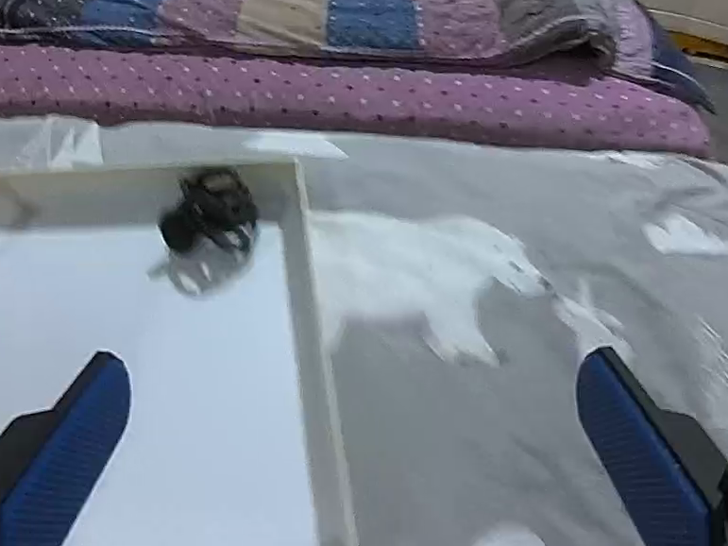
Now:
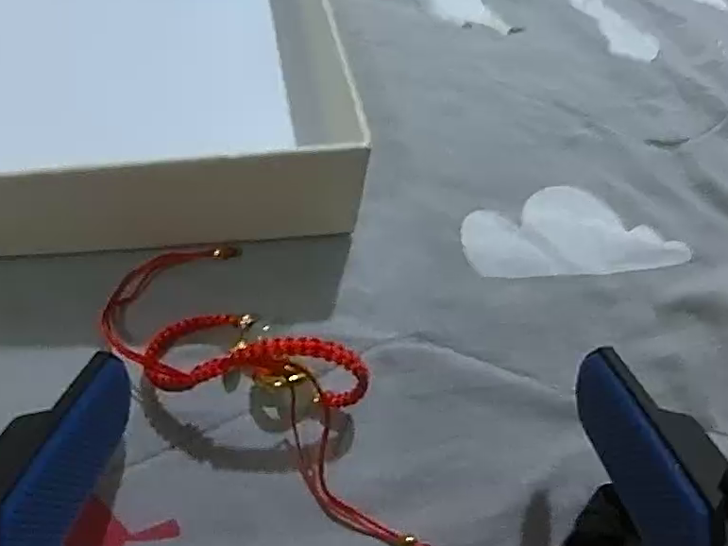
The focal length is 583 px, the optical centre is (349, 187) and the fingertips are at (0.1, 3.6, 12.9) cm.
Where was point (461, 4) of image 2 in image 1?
[458, 330]
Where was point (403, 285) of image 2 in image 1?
out of view
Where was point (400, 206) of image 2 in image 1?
out of view
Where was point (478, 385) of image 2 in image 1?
out of view
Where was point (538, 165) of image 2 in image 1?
[498, 511]
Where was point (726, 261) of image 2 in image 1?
out of view
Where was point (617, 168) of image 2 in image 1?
[559, 504]
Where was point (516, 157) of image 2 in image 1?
[479, 505]
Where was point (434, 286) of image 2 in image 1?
out of view
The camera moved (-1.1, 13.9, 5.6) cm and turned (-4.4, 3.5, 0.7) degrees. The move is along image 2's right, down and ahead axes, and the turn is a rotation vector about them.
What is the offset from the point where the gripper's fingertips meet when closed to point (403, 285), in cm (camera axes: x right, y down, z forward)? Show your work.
Same point in image 1: out of view, so can't triangulate
Estimated depth ~ 15.5 cm
Right of the camera = (x - centre x) * depth / focal length = (403 - 349) * 15.5 / 583 = 1.4 cm
Down from the camera = (y - centre y) * depth / focal length = (285 - 187) * 15.5 / 583 = 2.6 cm
From the fingertips = (right, down, depth) - fingertips = (1.4, 2.6, 15.5) - (0.1, 3.6, 12.9) = (1.3, -1.0, 2.6) cm
Between the fingers? no
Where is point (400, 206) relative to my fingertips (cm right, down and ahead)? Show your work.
Same point in image 1: out of view, so can't triangulate
Estimated depth ~ 17.4 cm
Right of the camera = (x - centre x) * depth / focal length = (400 - 349) * 17.4 / 583 = 1.5 cm
Down from the camera = (y - centre y) * depth / focal length = (206 - 187) * 17.4 / 583 = 0.6 cm
From the fingertips = (right, down, depth) - fingertips = (1.5, 0.6, 17.4) - (0.1, 3.6, 12.9) = (1.4, -3.0, 4.5) cm
Between the fingers? no
